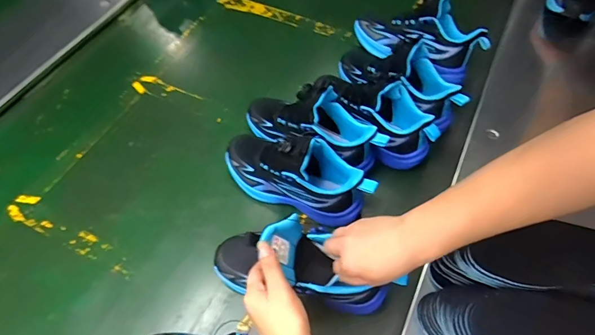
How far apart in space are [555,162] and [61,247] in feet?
2.074

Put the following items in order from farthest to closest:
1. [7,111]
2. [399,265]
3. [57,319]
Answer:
[7,111], [57,319], [399,265]

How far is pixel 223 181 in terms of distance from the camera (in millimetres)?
597

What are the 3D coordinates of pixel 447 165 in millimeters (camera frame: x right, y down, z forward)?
(251, -3, 606)

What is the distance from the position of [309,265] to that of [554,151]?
28.1 cm

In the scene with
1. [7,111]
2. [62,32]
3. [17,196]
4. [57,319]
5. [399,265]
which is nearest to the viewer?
[399,265]

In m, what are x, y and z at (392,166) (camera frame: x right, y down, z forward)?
(0.157, -0.002, 0.598)

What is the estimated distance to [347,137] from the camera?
615 mm

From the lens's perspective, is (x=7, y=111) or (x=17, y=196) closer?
(x=17, y=196)

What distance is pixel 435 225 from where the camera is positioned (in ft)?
1.099

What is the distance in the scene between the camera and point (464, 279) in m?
0.434

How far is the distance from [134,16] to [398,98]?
68.4 centimetres

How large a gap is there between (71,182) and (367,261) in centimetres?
52.0

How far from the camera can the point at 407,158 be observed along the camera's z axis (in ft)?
1.897

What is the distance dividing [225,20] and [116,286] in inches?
25.01

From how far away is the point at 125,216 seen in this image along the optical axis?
0.571m

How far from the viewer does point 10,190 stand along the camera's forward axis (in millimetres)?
607

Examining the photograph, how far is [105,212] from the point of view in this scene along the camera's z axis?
22.64 inches

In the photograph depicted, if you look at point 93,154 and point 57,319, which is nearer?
point 57,319

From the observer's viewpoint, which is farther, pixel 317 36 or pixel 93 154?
pixel 317 36

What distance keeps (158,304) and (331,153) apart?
31.9 centimetres

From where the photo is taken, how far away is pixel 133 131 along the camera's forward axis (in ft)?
2.188

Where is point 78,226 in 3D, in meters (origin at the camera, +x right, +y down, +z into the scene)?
(-0.342, 0.093, 0.566)
